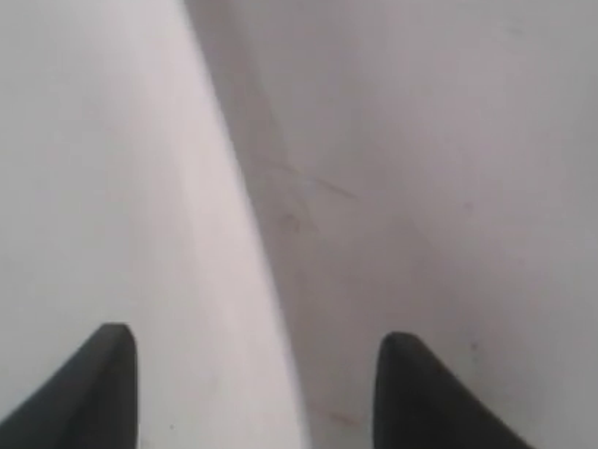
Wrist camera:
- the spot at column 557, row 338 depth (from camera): 198mm.
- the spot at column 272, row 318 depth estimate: 190mm.
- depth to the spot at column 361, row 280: 195mm.
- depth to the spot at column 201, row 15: 209mm.
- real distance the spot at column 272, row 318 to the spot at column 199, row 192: 39mm.
